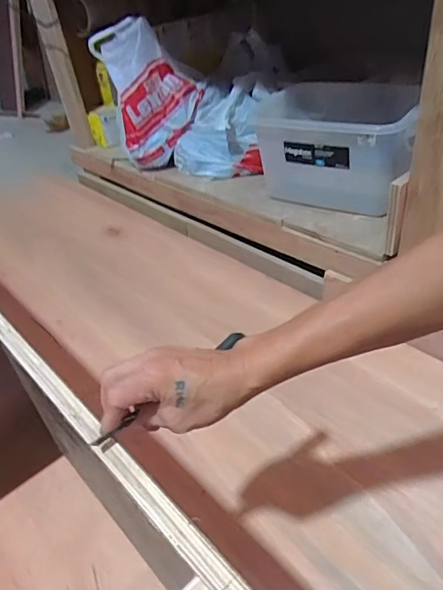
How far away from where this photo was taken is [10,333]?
552 millimetres

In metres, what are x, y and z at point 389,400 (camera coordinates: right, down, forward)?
(0.268, 0.169, 0.730)

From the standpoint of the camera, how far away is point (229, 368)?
0.386 meters

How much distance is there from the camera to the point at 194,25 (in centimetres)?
130.6

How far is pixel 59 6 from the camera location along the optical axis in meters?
1.295

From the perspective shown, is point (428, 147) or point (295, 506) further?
point (428, 147)

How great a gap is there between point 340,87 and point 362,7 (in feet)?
0.918

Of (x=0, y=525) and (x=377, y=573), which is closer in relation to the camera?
(x=377, y=573)

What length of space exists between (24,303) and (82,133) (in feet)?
2.442

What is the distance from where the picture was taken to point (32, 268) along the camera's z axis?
1.174 meters

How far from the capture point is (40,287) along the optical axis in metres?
1.101

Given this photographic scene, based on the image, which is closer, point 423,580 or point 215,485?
point 423,580

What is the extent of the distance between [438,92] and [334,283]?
0.367 meters

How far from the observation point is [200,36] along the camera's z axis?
132.9 centimetres

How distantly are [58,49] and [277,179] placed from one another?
0.849m

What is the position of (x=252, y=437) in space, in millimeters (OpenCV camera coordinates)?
(48, 220, 701)

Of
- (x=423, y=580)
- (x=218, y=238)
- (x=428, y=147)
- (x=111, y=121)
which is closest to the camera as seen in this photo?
(x=423, y=580)

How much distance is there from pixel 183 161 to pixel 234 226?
0.264 m

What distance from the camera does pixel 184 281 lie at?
3.433 ft

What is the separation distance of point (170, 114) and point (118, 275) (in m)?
0.445

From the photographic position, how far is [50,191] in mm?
1580

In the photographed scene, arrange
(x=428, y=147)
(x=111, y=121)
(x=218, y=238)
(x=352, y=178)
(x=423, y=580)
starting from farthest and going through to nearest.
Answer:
(x=111, y=121) > (x=218, y=238) > (x=352, y=178) > (x=428, y=147) > (x=423, y=580)

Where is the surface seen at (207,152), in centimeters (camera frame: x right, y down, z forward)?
(-3.6, -35.5, 116.7)
